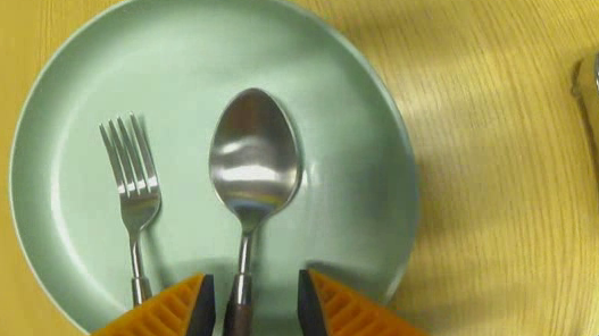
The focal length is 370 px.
Q1. The pale green plate located at (206, 50) — depth (cm)?
A1. 17 centimetres.

Q2. Depth to the steel spoon located at (253, 157), please. Measure in cm.
A2. 16 centimetres.

Q3. Is point (0, 327) or is point (88, 113) the farther one from the camera?
A3. Point (0, 327).

